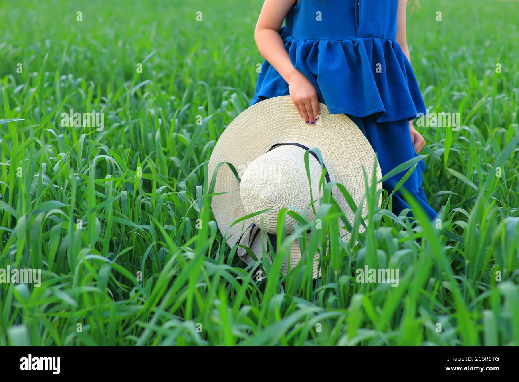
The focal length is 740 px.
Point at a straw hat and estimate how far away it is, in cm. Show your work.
Pixel: (284, 172)
Edge pixels: (212, 211), (359, 131)
Span in the image = √((359 - 212)² + (211 - 131)²) = 167 px
True span ≈ 38.0 cm
Depth = focal length · true span / span in the image = 740 · 38.0 / 167 = 168.4 cm
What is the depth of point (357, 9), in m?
1.661
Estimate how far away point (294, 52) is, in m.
1.703
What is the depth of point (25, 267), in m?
1.443
